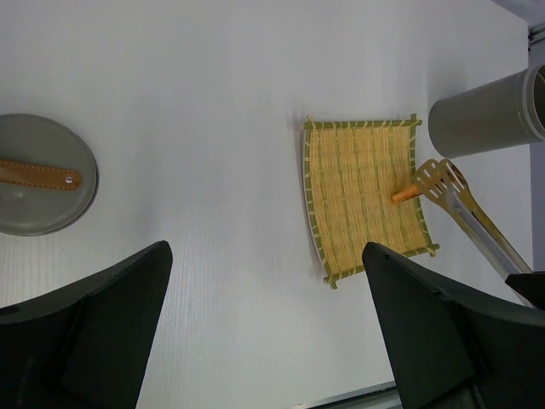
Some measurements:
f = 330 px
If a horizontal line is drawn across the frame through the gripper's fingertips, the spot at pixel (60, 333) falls below it.
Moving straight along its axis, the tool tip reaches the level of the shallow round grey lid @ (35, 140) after 153 mm.
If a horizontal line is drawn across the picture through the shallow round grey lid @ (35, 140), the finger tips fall below it.
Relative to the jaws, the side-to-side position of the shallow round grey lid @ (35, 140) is 213 mm left.
